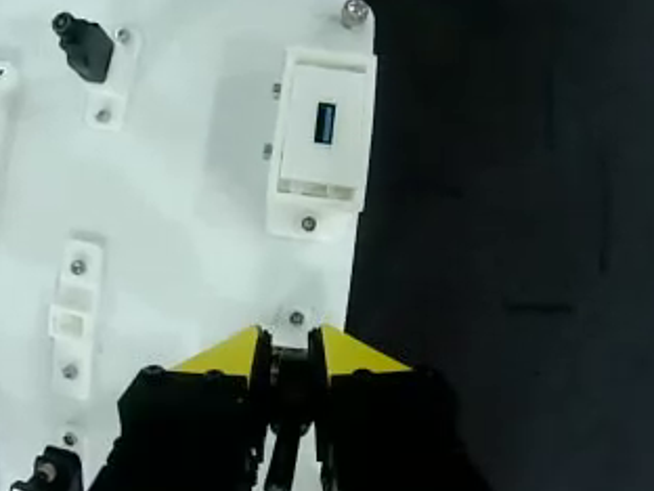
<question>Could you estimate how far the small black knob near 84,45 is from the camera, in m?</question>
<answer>0.105</answer>
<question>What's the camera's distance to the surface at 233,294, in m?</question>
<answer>0.142</answer>
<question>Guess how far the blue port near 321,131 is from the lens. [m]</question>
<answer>0.124</answer>
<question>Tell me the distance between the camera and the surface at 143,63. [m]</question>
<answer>0.138</answer>
